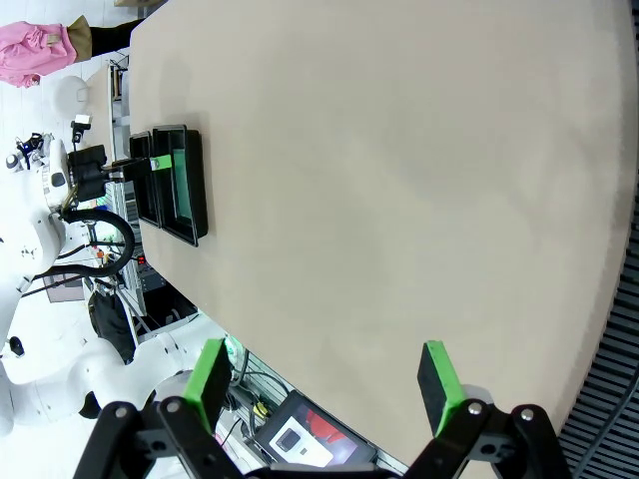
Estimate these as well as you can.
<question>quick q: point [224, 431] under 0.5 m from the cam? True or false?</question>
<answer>false</answer>
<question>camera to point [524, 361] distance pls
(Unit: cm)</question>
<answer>24.1 cm or so.</answer>
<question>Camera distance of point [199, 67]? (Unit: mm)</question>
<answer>The camera is 463 mm from point [199, 67].</answer>
